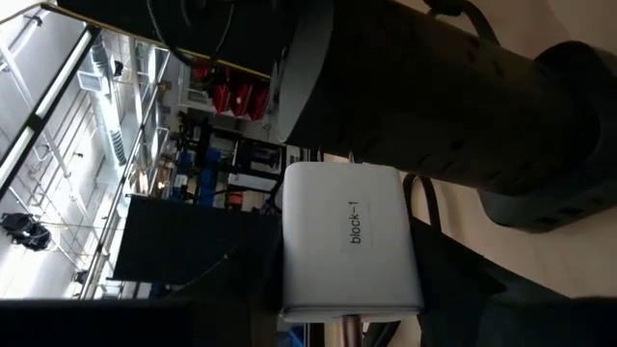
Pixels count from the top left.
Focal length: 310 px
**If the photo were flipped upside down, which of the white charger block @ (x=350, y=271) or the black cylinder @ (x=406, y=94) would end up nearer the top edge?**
the white charger block

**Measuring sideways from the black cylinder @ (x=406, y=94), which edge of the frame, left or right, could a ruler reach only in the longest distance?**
left

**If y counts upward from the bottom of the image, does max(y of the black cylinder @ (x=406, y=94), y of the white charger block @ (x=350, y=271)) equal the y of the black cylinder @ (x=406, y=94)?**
yes

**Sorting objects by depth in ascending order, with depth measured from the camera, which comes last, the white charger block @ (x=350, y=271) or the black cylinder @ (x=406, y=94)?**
the black cylinder

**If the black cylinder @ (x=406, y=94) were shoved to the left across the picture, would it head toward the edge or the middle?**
the middle

